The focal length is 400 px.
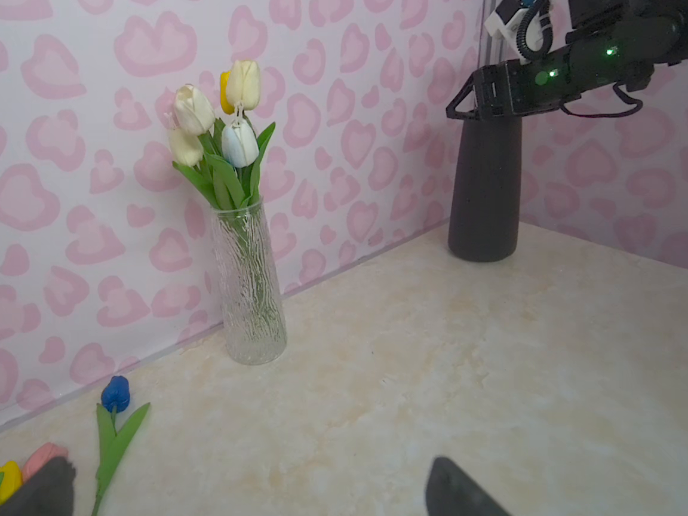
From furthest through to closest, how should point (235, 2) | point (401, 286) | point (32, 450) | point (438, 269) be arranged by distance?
point (438, 269), point (401, 286), point (235, 2), point (32, 450)

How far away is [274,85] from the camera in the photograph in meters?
0.558

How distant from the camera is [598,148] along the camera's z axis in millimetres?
771

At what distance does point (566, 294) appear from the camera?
2.109 ft

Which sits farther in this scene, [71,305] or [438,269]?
[438,269]

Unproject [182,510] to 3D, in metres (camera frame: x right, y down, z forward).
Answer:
(-0.150, 0.220, 0.351)

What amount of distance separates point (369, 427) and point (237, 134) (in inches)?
12.16

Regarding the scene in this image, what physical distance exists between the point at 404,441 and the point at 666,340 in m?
0.335

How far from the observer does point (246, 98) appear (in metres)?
0.380

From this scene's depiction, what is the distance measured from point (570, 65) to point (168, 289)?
561 mm

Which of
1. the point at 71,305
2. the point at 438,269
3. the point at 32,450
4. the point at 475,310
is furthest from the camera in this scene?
the point at 438,269

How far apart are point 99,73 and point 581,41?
549 mm

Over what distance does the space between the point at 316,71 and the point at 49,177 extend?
0.395 metres

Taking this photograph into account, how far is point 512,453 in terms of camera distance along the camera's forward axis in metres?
0.424

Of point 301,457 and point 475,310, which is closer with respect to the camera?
point 301,457

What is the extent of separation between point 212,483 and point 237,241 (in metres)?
0.235

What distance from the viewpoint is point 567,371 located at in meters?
0.515

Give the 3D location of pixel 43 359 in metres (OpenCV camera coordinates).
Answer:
(-0.389, 0.126, 0.448)

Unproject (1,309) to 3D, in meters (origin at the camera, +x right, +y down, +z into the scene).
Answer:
(-0.407, 0.058, 0.398)

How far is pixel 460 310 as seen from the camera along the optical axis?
61.3 centimetres

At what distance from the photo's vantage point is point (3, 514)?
0.062 m

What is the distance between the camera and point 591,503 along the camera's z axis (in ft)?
1.277

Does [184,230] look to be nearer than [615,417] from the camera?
No
